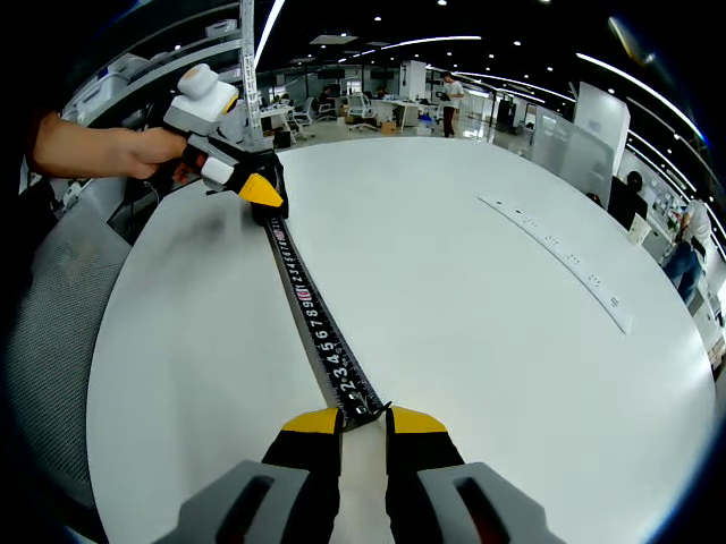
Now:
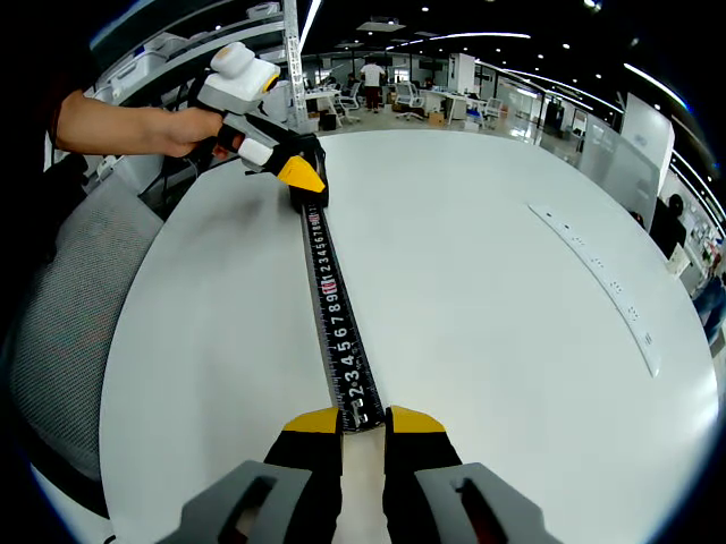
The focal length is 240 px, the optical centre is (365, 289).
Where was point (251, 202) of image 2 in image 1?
[215, 220]
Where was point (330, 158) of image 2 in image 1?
[288, 173]
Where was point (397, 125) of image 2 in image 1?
[351, 136]
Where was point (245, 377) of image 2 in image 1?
[229, 387]
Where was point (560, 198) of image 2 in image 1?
[515, 190]
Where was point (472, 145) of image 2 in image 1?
[426, 149]
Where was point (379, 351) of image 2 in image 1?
[356, 345]
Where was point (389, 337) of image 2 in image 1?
[364, 331]
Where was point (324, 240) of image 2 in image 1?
[291, 253]
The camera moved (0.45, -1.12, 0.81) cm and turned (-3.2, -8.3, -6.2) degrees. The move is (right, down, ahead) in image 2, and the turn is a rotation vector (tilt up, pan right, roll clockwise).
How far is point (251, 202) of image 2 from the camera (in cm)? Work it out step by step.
Same point in image 1: (215, 220)
Lens distortion: too large to triangulate
Depth by eye ≈ 29.9 cm
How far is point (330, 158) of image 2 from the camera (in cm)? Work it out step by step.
Same point in image 1: (288, 173)
Lens distortion: too large to triangulate
Depth by eye ≈ 39.1 cm
